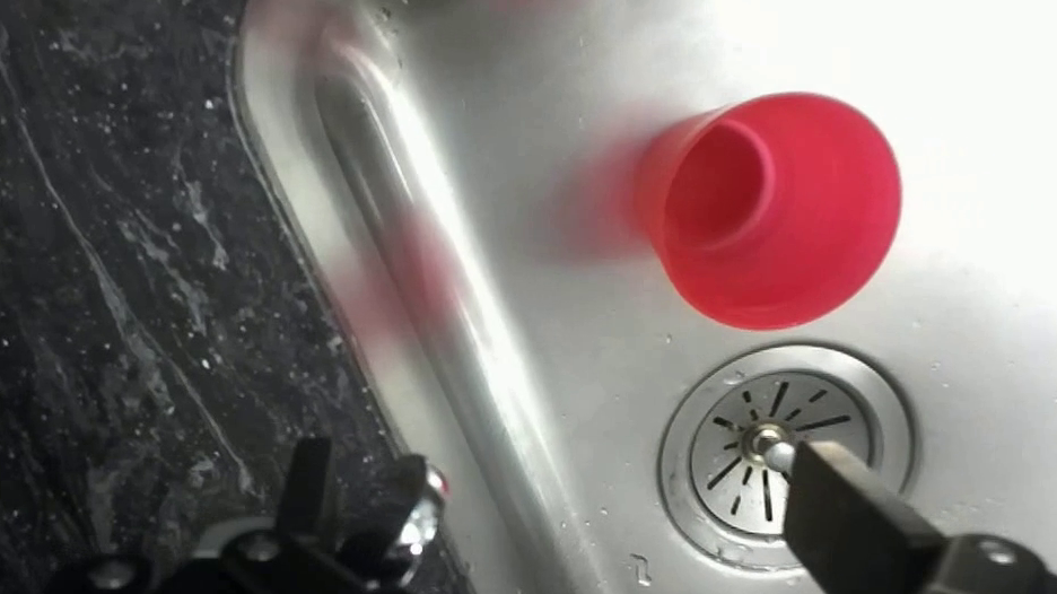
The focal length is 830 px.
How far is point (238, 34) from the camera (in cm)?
20.8
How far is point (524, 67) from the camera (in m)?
0.330
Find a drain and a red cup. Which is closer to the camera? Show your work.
Drain: pixel (795, 393), depth ≈ 39.2 cm
Red cup: pixel (770, 186), depth ≈ 34.2 cm
Depths: 34.2 < 39.2
Answer: red cup
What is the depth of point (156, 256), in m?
0.226
